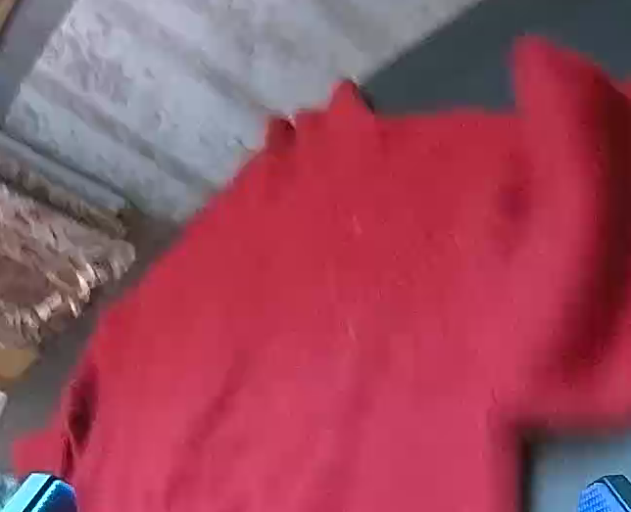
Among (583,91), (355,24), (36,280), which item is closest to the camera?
(583,91)

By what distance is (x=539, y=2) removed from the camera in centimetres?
36.5

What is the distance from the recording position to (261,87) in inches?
25.98

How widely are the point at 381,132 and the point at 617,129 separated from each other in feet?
0.591

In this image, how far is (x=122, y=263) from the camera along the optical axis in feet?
2.411

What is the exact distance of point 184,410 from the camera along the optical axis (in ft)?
1.365

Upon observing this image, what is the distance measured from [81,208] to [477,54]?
54.1 cm

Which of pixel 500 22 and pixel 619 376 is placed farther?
pixel 500 22

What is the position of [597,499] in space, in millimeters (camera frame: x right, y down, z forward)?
(54, 46, 99)

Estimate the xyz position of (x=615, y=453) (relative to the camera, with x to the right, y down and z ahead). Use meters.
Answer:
(0.109, 0.070, 0.190)

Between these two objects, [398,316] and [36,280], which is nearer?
[398,316]

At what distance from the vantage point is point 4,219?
25.85 inches

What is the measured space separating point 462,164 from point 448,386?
123mm

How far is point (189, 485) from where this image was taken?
365 mm

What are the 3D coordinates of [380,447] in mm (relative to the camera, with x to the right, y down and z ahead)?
(30, 88, 265)

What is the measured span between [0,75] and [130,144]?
0.652 feet

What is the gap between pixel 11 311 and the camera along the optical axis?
839 millimetres

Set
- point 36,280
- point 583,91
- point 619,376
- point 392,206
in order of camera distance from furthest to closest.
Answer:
point 36,280, point 392,206, point 583,91, point 619,376

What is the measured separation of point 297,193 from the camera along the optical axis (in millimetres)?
445

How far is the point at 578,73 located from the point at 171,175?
2.065 feet

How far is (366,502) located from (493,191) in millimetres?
157

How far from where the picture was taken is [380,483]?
0.255 m
